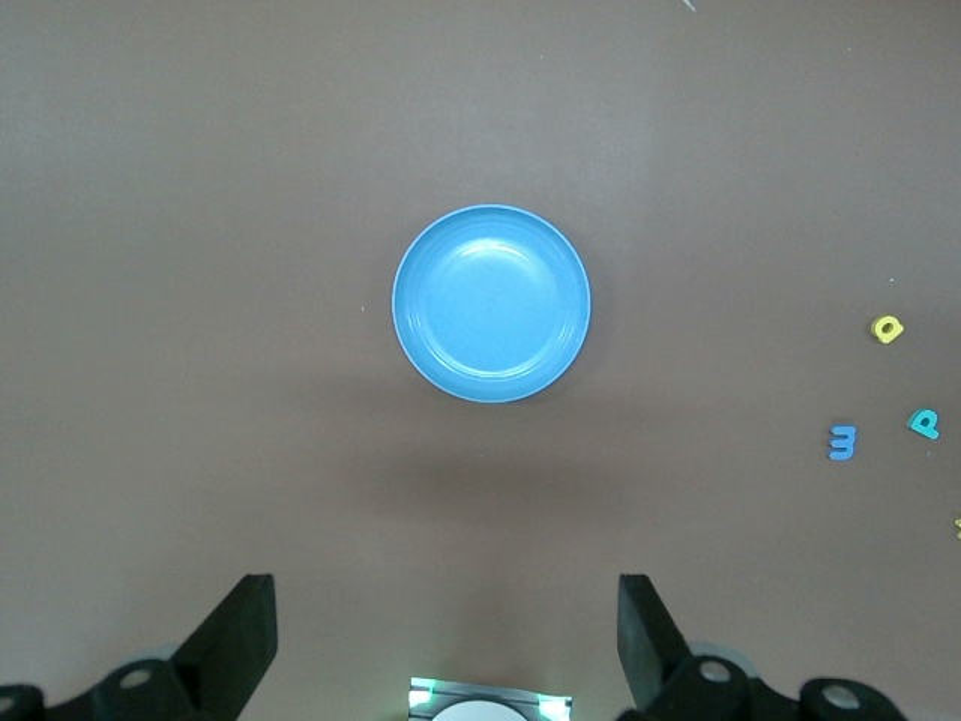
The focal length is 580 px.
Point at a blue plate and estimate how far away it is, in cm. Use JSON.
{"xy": [491, 292], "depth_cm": 59.3}
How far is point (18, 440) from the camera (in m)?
0.66
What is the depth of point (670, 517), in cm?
64.0
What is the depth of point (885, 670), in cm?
66.6
